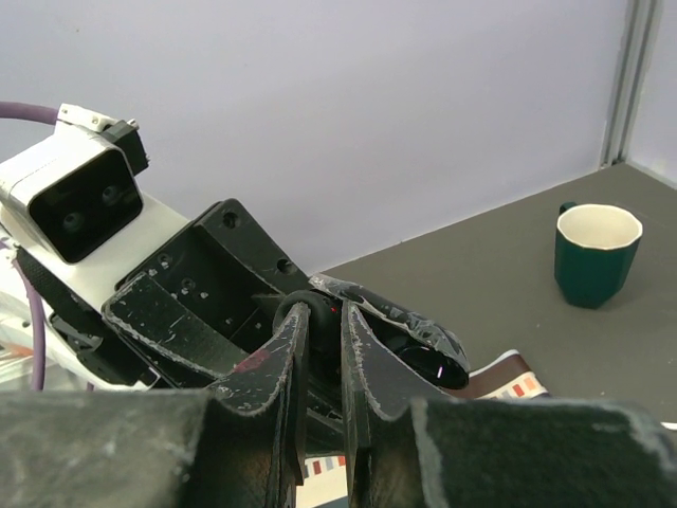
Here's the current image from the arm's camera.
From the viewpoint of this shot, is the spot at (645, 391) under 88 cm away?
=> yes
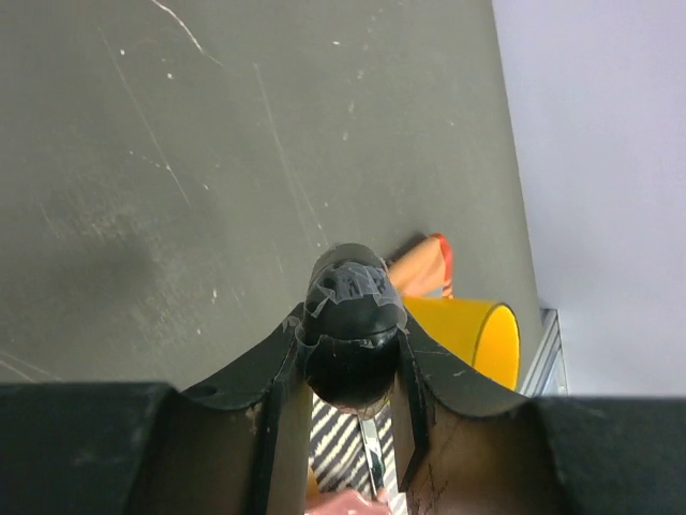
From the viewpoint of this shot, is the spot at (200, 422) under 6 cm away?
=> yes
